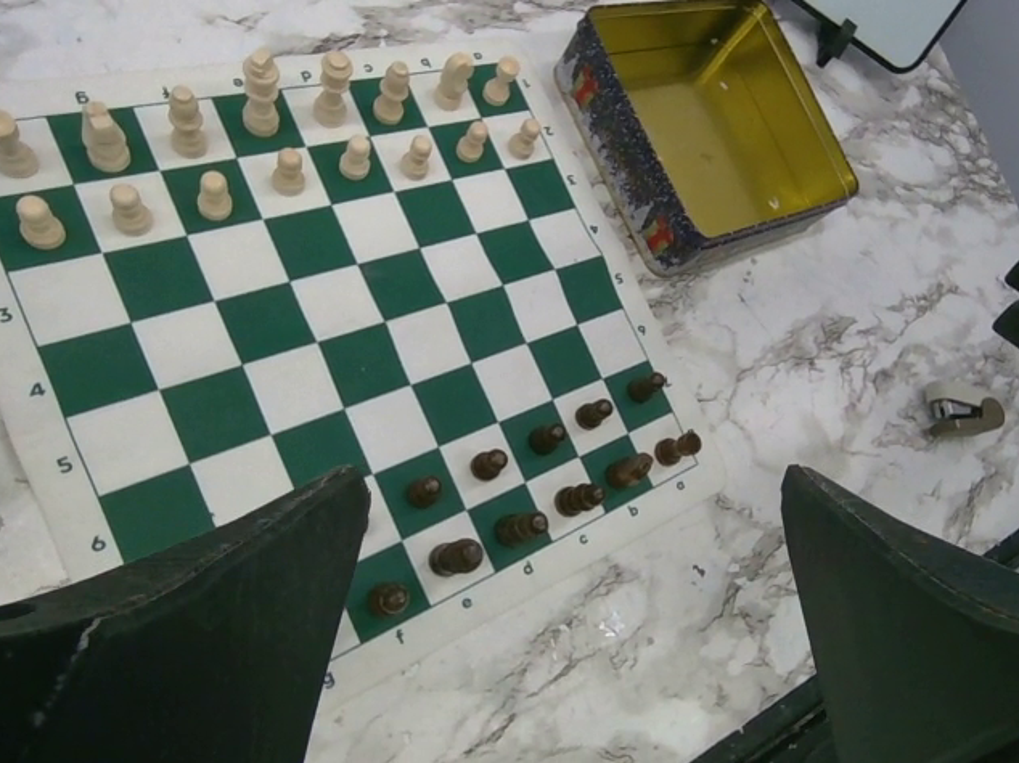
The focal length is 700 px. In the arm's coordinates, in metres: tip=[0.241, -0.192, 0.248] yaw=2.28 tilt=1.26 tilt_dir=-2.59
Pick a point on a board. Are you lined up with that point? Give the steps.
Board: pixel (392, 320)
Going straight down, the gripper lands at: (386, 576)
Offset right in the image ≈ -0.011 m
Offset up in the image ≈ 0.136 m
Image right, in the arm's axes = (cos(yaw), sin(yaw)) = (cos(2.28), sin(2.28)) = (-0.651, 0.759)
Image up, in the arm's axes = (-sin(yaw), cos(yaw)) = (-0.759, -0.651)
Move = offset right * image right + offset up * image up = -0.011 * (-0.651, 0.759) + 0.136 * (-0.759, -0.651) = (-0.096, -0.097) m
New position = tip + move = (0.241, -0.192) + (-0.096, -0.097) = (0.145, -0.289) m
Distance to move = sqrt((-0.096)^2 + (-0.097)^2) = 0.136 m
Lined up (within 0.02 m)? 0.136 >= 0.02, so no
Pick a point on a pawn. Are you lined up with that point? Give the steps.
Pawn: pixel (39, 224)
Going straight down, the gripper lands at: (386, 576)
Offset right in the image ≈ -0.168 m
Offset up in the image ≈ 0.145 m
Image right, in the arm's axes = (cos(yaw), sin(yaw)) = (cos(2.28), sin(2.28)) = (-0.651, 0.759)
Image up, in the arm's axes = (-sin(yaw), cos(yaw)) = (-0.759, -0.651)
Move = offset right * image right + offset up * image up = -0.168 * (-0.651, 0.759) + 0.145 * (-0.759, -0.651) = (-0.001, -0.222) m
New position = tip + move = (0.241, -0.192) + (-0.001, -0.222) = (0.240, -0.414) m
Distance to move = sqrt((-0.001)^2 + (-0.222)^2) = 0.222 m
Lined up (within 0.02 m)? 0.222 >= 0.02, so no
